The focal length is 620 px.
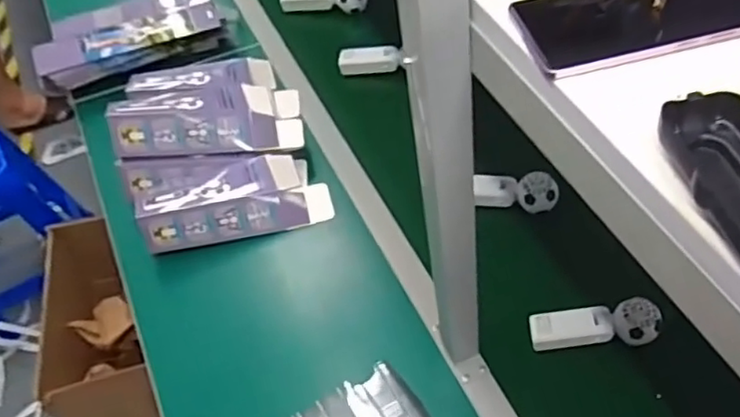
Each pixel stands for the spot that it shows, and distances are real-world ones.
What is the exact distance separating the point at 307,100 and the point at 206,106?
193 mm

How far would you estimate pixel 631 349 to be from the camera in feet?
2.443

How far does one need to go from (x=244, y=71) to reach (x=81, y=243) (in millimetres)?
455

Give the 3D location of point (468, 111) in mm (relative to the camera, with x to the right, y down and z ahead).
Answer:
(81, -77, 503)

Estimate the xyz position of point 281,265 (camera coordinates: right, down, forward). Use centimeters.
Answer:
(-12.5, 8.9, 98.5)

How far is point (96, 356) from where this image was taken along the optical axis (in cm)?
122.6

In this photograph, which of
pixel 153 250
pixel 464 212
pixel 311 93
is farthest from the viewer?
pixel 311 93

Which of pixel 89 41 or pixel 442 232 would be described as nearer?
pixel 442 232

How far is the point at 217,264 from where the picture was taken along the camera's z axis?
98.6 cm

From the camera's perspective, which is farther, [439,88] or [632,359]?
[632,359]

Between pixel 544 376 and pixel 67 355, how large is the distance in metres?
0.841

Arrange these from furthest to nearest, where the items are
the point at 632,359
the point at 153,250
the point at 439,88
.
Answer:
the point at 153,250 → the point at 632,359 → the point at 439,88

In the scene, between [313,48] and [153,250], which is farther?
[313,48]

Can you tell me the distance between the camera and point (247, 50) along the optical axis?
1.303m

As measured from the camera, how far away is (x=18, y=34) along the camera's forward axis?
99.94 inches

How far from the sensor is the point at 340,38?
4.155 ft

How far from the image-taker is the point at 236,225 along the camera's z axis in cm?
97.9

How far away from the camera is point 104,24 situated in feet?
4.141

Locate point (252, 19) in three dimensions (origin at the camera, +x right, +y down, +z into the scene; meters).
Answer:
(-0.213, -0.364, 1.353)

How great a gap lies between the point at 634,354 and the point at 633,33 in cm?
39.0

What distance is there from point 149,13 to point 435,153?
0.908 metres

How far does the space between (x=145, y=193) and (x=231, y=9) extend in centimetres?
57.8

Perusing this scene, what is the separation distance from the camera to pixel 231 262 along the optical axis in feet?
3.242
